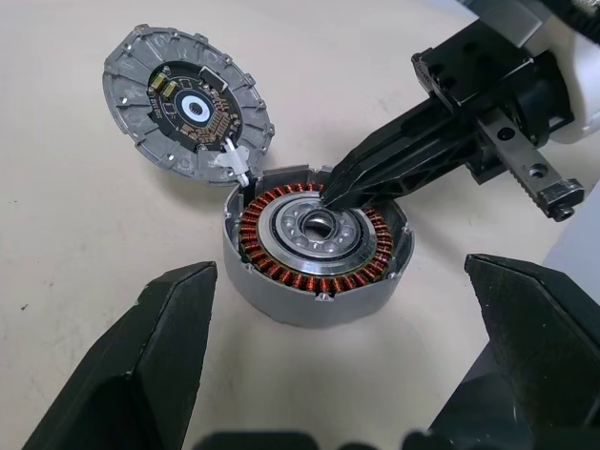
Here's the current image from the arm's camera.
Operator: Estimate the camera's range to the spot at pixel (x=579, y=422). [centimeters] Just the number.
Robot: 6.2
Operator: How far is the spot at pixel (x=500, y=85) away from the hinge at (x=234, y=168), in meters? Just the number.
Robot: 0.120
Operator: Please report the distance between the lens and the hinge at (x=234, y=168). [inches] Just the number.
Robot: 7.4
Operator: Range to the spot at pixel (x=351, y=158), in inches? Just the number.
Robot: 7.0
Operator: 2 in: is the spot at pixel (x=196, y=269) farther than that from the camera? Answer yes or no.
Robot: yes
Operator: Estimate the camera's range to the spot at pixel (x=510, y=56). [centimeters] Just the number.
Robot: 13.7
